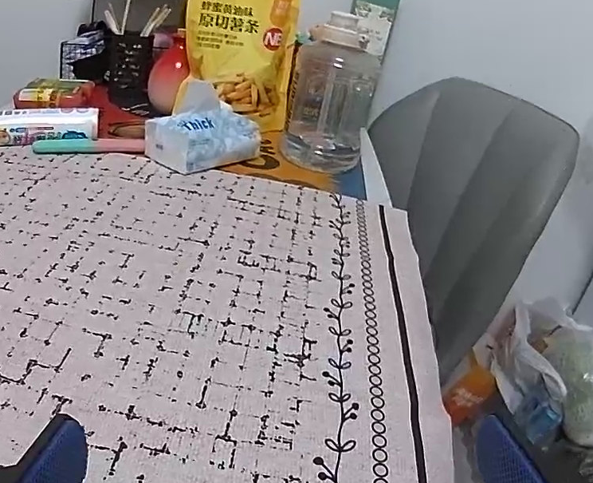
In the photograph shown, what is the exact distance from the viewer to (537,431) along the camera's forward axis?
948 mm

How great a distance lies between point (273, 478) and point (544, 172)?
0.682 metres

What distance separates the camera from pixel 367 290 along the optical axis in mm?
457

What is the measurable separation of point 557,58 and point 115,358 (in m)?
1.085

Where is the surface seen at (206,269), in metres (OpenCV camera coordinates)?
(-0.080, 0.024, 0.432)

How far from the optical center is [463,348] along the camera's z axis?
2.680ft

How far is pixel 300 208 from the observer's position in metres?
0.580

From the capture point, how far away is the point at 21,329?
316 millimetres

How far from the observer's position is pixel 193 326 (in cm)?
36.3

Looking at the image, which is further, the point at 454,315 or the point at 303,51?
the point at 454,315

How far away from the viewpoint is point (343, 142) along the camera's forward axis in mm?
705

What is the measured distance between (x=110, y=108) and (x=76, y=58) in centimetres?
19.5

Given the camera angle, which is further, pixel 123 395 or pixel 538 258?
pixel 538 258

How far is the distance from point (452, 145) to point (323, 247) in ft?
1.864

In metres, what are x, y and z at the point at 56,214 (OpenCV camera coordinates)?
(-0.246, -0.031, 0.463)

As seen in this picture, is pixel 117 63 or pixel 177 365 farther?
pixel 117 63

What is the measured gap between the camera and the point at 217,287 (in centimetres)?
41.4

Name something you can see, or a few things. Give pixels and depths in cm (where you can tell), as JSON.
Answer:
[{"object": "patterned tablecloth", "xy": [88, 312], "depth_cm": 34.8}, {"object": "clear jug", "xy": [331, 96]}, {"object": "yellow snack bag", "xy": [248, 33], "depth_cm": 72.6}, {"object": "tissue pack", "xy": [204, 136], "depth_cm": 59.7}, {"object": "roll", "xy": [30, 128], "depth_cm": 58.4}]
